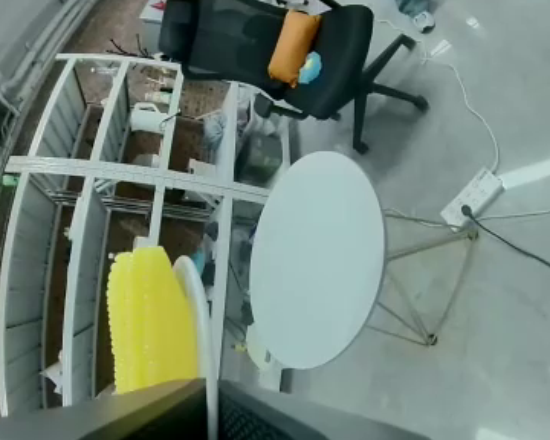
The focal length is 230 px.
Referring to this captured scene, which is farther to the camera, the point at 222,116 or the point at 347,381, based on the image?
the point at 222,116

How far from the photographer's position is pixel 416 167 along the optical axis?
0.971m

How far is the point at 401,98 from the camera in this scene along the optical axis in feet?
3.180

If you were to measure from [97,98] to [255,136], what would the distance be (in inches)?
63.19

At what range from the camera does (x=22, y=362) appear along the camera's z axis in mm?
689

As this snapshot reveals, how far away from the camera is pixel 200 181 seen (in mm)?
1320

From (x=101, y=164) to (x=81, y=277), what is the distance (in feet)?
2.214

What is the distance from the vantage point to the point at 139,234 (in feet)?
5.283

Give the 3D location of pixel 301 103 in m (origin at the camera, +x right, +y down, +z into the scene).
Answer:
(0.135, -0.529, 1.057)

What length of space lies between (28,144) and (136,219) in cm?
130.5

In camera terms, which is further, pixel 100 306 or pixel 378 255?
pixel 100 306

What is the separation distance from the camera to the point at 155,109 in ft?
4.670

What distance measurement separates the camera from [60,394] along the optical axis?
2.997ft

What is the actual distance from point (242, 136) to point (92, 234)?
4.184 feet

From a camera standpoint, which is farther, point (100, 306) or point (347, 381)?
point (100, 306)

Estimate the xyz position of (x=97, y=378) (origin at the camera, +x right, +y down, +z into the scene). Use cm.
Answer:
(-130.4, 117.3, 112.8)

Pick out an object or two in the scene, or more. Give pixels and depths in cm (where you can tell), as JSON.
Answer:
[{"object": "corn", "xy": [145, 326]}, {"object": "table", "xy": [318, 260], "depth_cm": 46.2}, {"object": "plate", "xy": [207, 338]}]

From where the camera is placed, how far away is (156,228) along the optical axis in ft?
3.706
